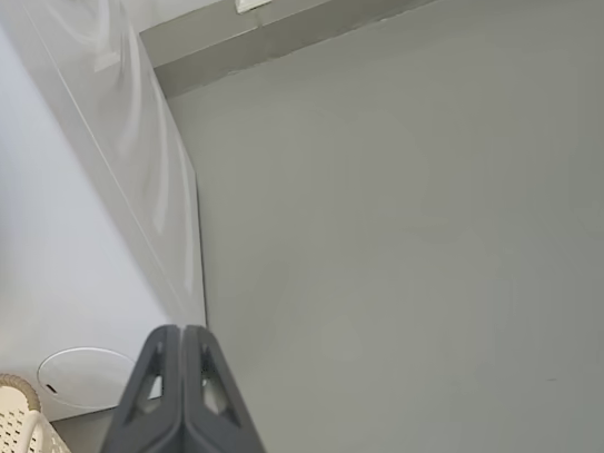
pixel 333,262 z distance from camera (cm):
63
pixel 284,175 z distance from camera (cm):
77
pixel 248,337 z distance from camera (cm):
57
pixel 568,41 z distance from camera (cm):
84
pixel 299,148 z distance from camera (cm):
81
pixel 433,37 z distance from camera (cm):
95
